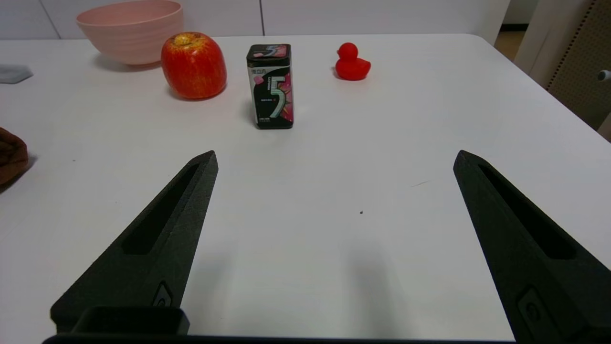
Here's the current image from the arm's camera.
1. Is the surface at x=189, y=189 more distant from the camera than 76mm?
Yep
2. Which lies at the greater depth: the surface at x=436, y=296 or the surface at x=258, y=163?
surface at x=258, y=163
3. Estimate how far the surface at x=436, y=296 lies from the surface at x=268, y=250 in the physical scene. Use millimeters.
118
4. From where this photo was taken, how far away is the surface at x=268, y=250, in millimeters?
228
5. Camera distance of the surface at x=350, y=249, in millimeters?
226
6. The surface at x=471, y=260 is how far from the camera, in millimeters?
217
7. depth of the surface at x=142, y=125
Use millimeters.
362
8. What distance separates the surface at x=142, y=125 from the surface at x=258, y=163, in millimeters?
164
